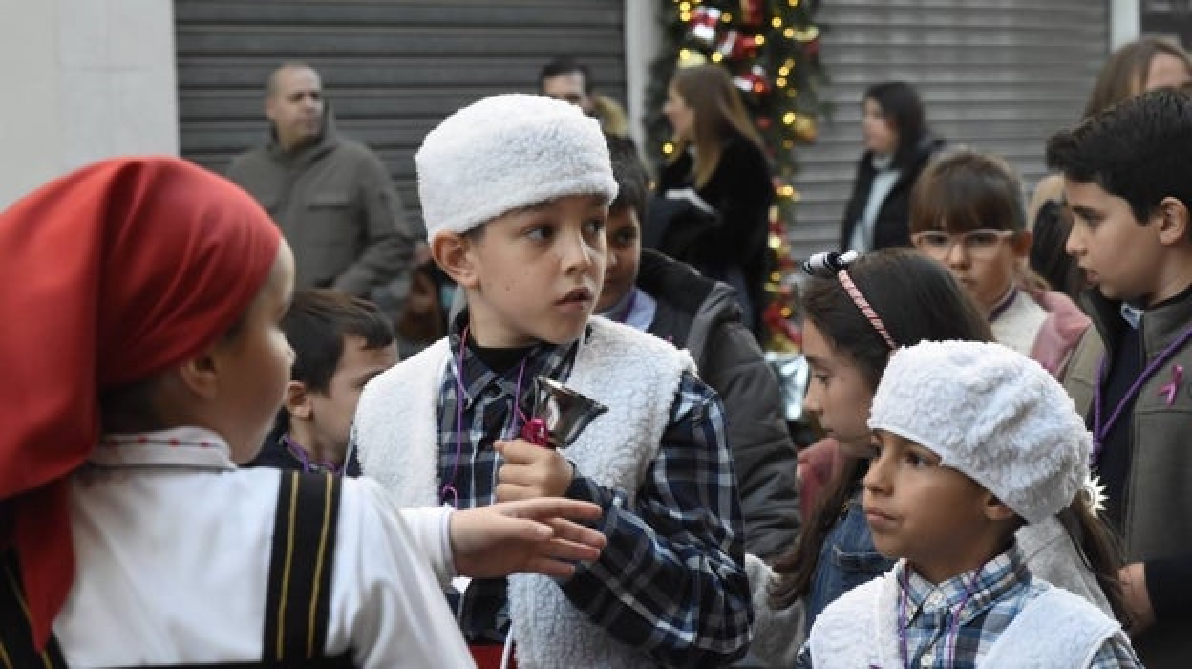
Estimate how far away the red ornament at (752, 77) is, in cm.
1930.8
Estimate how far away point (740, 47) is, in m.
19.237
